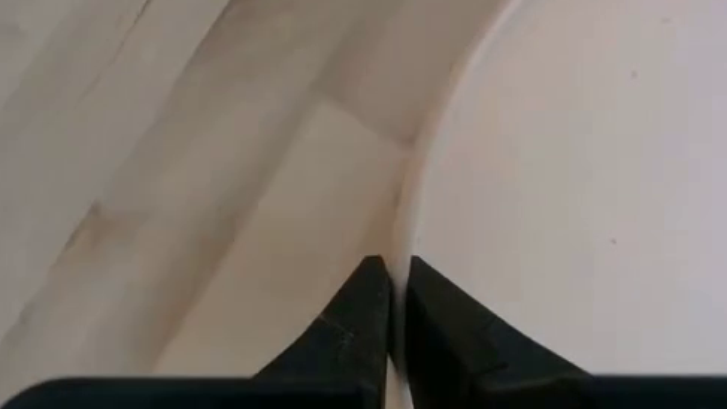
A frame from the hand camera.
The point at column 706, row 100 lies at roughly 12.9 centimeters from the camera.
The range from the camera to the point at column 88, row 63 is 17.5 centimeters.
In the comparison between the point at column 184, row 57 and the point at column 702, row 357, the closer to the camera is the point at column 702, row 357.
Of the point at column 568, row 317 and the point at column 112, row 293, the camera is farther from the point at column 112, row 293.
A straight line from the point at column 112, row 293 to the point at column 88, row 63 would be 8.5 centimeters long.
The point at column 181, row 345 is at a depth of 17.1 centimeters.
